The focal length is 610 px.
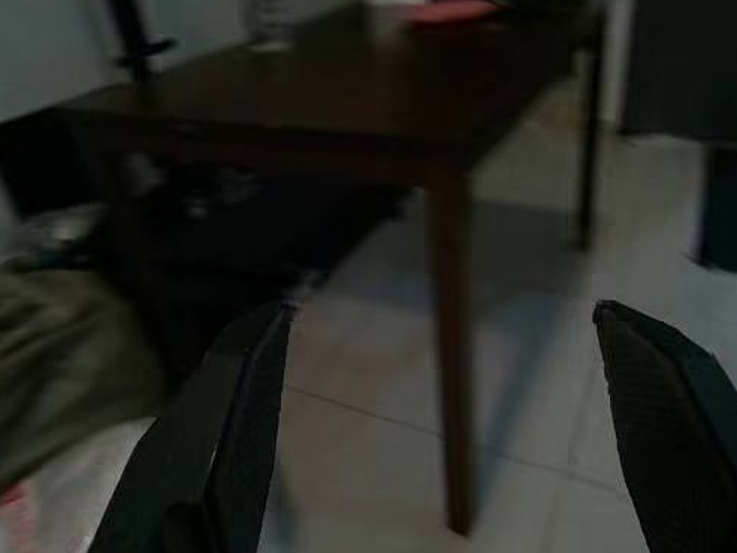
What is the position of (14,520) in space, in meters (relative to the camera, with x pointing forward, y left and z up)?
(0.797, 0.453, -0.312)

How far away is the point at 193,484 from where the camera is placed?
2.62 inches

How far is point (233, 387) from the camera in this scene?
0.256 ft

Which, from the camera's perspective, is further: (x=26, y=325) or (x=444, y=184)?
(x=26, y=325)

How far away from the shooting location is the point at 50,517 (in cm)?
79.0

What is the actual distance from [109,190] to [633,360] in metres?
0.986

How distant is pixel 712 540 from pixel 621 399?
0.028 meters

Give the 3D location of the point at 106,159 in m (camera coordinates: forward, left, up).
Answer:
(0.929, 0.404, 0.182)

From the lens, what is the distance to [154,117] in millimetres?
834

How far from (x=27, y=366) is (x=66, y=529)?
23.3 cm

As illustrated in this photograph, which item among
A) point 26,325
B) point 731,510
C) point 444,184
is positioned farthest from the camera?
point 26,325

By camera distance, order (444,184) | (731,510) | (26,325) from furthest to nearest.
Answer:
(26,325) > (444,184) > (731,510)

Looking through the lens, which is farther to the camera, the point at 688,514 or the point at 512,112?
the point at 512,112

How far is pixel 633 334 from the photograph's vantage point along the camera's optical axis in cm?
9.4

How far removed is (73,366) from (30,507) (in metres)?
0.197

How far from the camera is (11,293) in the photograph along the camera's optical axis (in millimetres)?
982

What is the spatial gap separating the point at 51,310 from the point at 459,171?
67.4 centimetres

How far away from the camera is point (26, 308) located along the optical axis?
940 millimetres

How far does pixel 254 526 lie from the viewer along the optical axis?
0.272 feet

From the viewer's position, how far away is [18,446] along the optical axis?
842 millimetres

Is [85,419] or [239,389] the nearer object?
[239,389]

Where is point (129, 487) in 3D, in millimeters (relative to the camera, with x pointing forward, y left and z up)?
(67, 26, -23)
